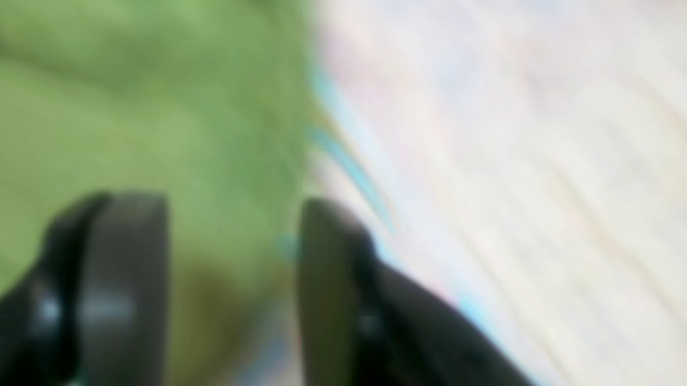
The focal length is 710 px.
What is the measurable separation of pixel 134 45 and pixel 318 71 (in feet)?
0.209

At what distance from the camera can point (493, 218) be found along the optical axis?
206 millimetres

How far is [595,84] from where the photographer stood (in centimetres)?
20.9

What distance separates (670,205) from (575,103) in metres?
0.037

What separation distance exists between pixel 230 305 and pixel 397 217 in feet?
0.181

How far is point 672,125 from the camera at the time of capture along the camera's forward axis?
0.656 feet

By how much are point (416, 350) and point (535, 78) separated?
5.82 inches

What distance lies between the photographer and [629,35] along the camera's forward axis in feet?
0.693

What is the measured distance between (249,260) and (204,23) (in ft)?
0.289

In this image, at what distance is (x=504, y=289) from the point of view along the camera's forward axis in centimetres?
19.9

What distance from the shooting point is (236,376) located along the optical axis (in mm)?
209

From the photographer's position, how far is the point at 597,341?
0.188 m

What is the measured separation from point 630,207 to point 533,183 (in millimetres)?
24

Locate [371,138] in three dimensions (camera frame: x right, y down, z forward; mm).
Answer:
(7, -16, 225)

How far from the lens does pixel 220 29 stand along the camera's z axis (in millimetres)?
242

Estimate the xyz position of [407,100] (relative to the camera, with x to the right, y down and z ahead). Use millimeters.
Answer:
(18, -27, 225)

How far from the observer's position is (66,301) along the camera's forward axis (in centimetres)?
8.4

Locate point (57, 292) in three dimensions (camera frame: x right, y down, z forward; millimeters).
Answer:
(-36, 12, 84)
